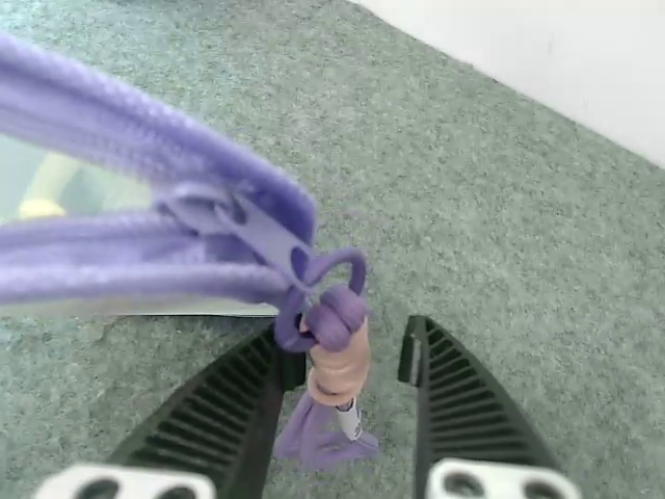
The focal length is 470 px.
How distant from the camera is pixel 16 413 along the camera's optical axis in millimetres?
219

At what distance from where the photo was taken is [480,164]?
0.331m

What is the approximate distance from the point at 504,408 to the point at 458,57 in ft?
1.179

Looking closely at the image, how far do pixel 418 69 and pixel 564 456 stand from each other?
292 mm

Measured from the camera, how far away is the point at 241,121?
0.329 metres

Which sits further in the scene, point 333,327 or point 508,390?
point 508,390

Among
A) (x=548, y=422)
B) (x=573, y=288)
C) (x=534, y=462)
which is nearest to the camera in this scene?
(x=534, y=462)

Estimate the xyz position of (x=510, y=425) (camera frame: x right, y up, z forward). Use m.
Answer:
(0.032, -0.033, 0.089)

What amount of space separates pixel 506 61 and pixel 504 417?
347mm

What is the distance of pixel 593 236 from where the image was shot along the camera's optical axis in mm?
309

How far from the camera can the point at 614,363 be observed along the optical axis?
0.264 metres

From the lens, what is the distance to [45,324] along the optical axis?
0.794 ft

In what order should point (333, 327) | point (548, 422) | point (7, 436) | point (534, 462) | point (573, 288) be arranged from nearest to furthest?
point (534, 462), point (333, 327), point (7, 436), point (548, 422), point (573, 288)

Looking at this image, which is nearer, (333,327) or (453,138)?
(333,327)

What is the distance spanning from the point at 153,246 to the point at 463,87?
34.2 cm

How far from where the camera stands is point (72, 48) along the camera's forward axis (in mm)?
347

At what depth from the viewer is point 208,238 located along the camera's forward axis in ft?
0.281

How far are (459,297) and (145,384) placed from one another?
0.575ft

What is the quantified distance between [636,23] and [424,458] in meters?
0.336

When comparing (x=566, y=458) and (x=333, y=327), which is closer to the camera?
(x=333, y=327)

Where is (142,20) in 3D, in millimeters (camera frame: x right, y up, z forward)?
(-159, 183, 373)

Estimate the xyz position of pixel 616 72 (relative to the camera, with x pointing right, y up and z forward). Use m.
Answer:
(0.192, 0.125, 0.329)

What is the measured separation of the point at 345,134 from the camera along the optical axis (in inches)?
13.10
